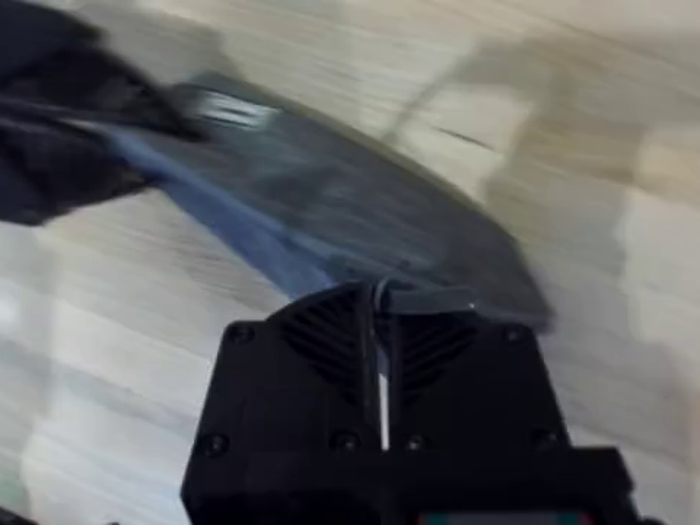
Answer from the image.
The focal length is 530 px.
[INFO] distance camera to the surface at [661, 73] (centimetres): 25
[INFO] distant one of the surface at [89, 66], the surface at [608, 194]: surface at [608, 194]
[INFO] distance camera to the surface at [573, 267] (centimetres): 28
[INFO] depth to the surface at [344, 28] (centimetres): 28
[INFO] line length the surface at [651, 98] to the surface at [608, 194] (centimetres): 5
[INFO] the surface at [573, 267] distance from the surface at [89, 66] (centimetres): 25
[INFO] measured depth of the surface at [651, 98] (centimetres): 25
